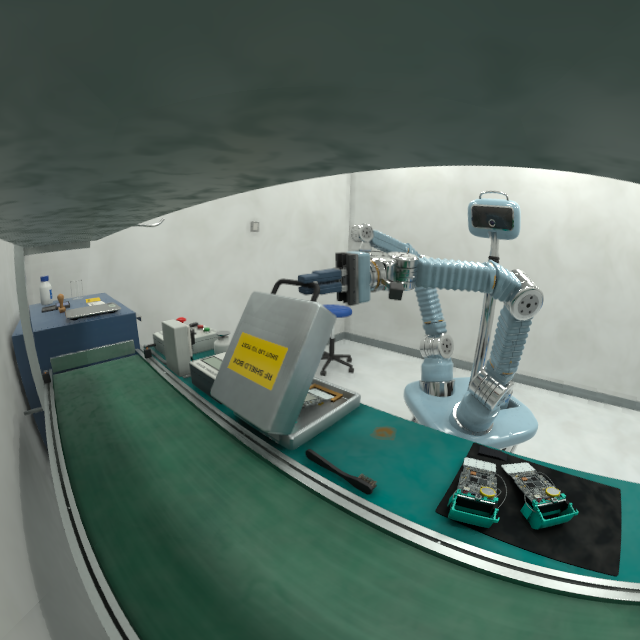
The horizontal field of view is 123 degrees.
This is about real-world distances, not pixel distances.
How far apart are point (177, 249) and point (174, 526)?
1.88 m

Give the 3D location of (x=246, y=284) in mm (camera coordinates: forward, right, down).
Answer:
(2345, -594, -287)

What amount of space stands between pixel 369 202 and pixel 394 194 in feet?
1.03

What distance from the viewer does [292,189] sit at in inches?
99.12

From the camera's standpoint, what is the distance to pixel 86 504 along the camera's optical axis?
0.27 m

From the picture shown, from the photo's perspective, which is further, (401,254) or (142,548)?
(401,254)

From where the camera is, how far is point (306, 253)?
282.4cm

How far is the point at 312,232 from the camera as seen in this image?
283.3 cm

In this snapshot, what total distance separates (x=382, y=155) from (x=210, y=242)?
2.13m

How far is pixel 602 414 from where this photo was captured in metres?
1.60

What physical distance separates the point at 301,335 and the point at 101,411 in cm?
49.0

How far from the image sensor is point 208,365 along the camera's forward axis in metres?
0.66

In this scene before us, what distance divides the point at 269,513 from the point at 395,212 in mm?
3022

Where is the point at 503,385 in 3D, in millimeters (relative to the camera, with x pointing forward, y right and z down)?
(749, 542, 193)

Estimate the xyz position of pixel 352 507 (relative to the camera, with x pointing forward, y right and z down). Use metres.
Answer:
(0.343, 0.044, 0.251)

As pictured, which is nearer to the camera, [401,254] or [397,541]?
[397,541]

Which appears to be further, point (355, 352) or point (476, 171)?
point (355, 352)

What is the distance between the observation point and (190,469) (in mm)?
400

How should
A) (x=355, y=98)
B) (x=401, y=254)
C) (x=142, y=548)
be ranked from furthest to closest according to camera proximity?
1. (x=401, y=254)
2. (x=142, y=548)
3. (x=355, y=98)

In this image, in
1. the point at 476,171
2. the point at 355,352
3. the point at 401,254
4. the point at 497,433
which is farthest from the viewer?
the point at 355,352

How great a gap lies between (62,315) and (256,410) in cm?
99.8

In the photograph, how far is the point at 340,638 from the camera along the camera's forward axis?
0.17 metres

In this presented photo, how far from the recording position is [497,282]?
565mm
